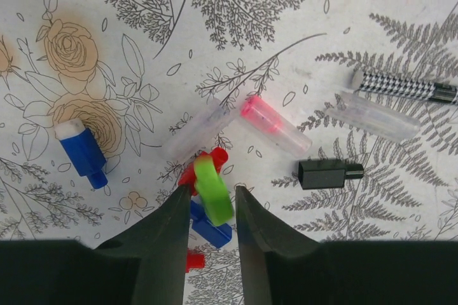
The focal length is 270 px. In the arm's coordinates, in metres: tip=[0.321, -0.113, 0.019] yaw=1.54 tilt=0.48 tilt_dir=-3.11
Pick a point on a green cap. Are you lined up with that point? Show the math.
Green cap: at (210, 185)
Going straight down, the gripper lands at: (214, 189)
Offset right in the image ≈ -0.001 m
Offset up in the image ≈ 0.011 m
Image right, in the arm's axes = (cos(yaw), sin(yaw)) = (cos(1.54), sin(1.54)) = (0.031, 1.000)
Image up, in the arm's axes = (-sin(yaw), cos(yaw)) = (-1.000, 0.031)
Move = offset right · image right + offset up · image up = -0.001 · (0.031, 1.000) + 0.011 · (-1.000, 0.031) = (-0.011, -0.001) m
Goal = tip + move = (0.321, -0.113) + (-0.011, -0.001) = (0.310, -0.114) m
Distance to move = √((-0.011)² + (-0.001)²) = 0.011 m
Lined up (within 0.02 m)? 0.011 < 0.02, so yes
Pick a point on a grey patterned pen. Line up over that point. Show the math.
Grey patterned pen: at (376, 82)
Going straight down, the gripper lands at: (214, 189)
Offset right in the image ≈ 0.078 m
Offset up in the image ≈ 0.057 m
Image right, in the arm's axes = (cos(yaw), sin(yaw)) = (cos(1.54), sin(1.54)) = (0.031, 1.000)
Image up, in the arm's axes = (-sin(yaw), cos(yaw)) = (-1.000, 0.031)
Move = offset right · image right + offset up · image up = 0.078 · (0.031, 1.000) + 0.057 · (-1.000, 0.031) = (-0.055, 0.080) m
Goal = tip + move = (0.321, -0.113) + (-0.055, 0.080) = (0.266, -0.033) m
Distance to move = √((-0.055)² + 0.080²) = 0.097 m
Already lined up (within 0.02 m)? 0.097 ≥ 0.02, so no
